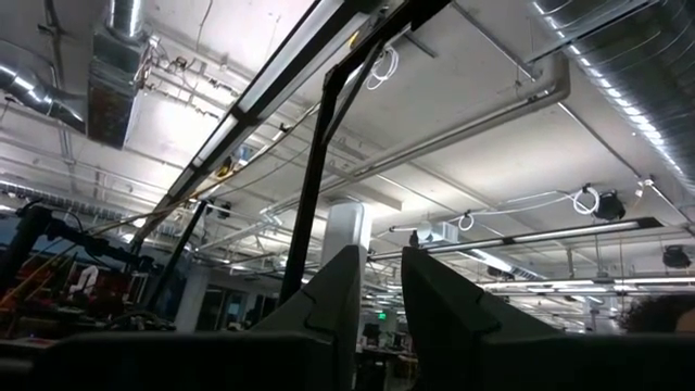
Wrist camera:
What's the z-distance of pixel column 142, row 49 from the camera, in meters? Tell me briefly.
=> 2.2 meters from the camera.
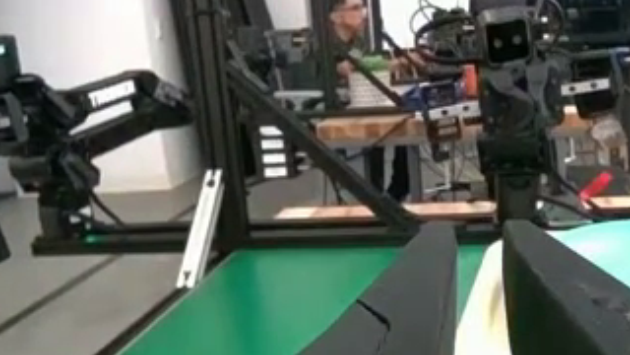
What's the z-distance of pixel column 469, row 354 from the camera, in meters? Tell me briefly.
=> 0.5 meters from the camera.
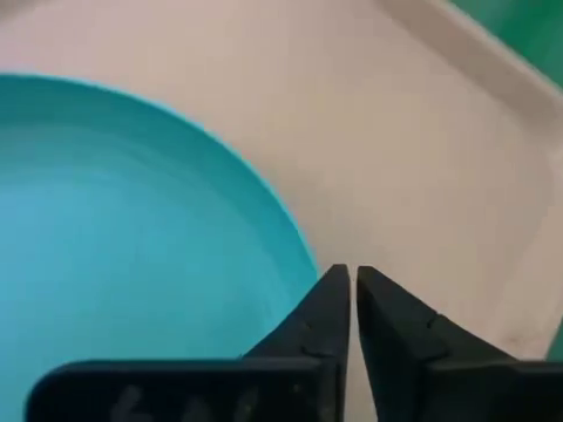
What's the z-distance of pixel column 127, row 150 from the camera, in meters? Tell me briefly.
=> 0.2 meters from the camera.
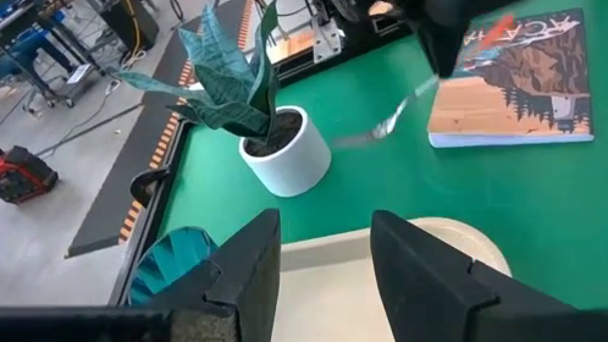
What's the z-distance of pixel column 576, row 134 from the camera, in meters? Tell me briefly.
=> 0.4 meters from the camera.
